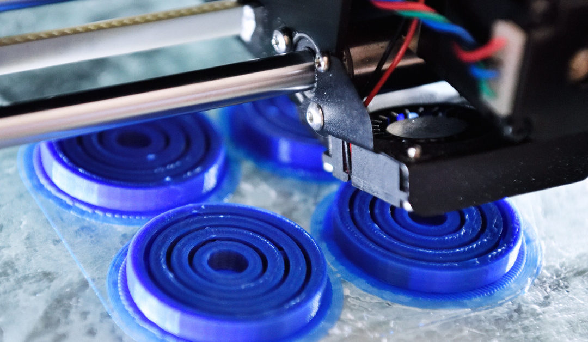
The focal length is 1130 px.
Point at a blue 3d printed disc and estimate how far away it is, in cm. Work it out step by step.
Location: (222, 276)
Opposite edges: (110, 270), (330, 283)
Apparent size = √((330 - 110)² + (283 - 270)²) = 220 px
Actual size ≈ 4.5 cm
Depth = focal length × actual size / apparent size = 1130 × 4.5 / 220 = 23.1 cm
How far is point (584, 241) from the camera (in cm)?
25.6
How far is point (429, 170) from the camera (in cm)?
21.3
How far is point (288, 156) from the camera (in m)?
0.276
